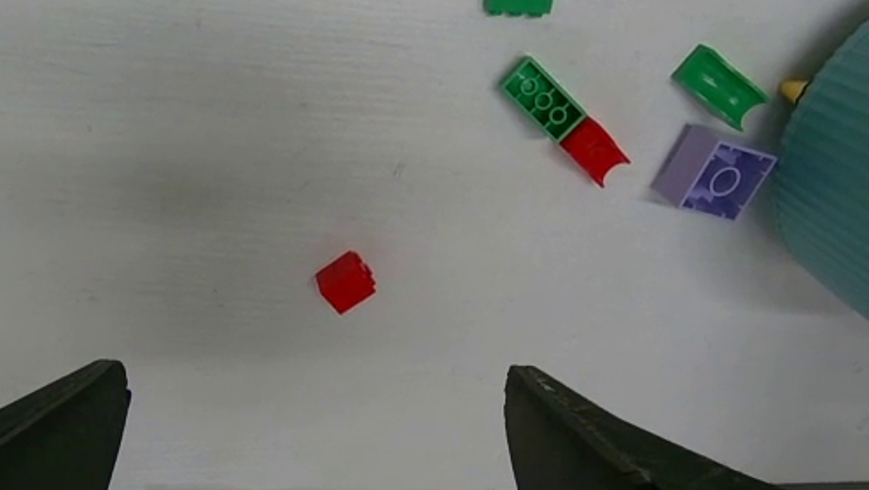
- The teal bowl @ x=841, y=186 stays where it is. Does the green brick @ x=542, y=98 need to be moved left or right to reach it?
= right
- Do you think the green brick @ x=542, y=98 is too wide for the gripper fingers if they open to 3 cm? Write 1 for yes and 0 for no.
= 0
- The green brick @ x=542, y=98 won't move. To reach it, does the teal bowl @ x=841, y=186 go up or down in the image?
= up
